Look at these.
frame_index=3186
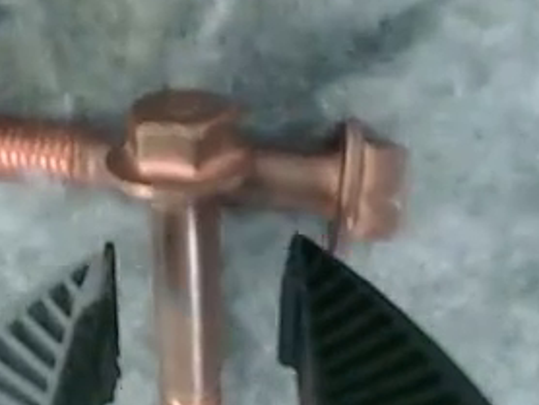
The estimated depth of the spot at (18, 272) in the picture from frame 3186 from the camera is 5.5 inches.
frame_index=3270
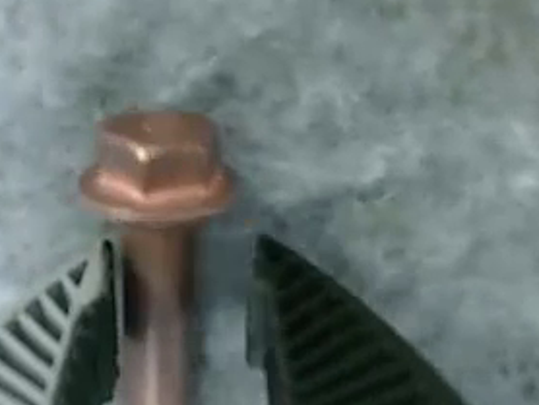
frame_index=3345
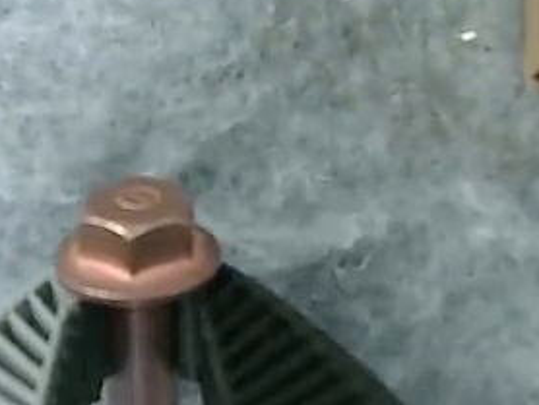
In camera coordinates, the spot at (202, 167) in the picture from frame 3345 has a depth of 5.2 inches.
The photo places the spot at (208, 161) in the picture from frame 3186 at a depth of 4.7 inches.
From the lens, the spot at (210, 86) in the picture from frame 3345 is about 5.2 inches away.
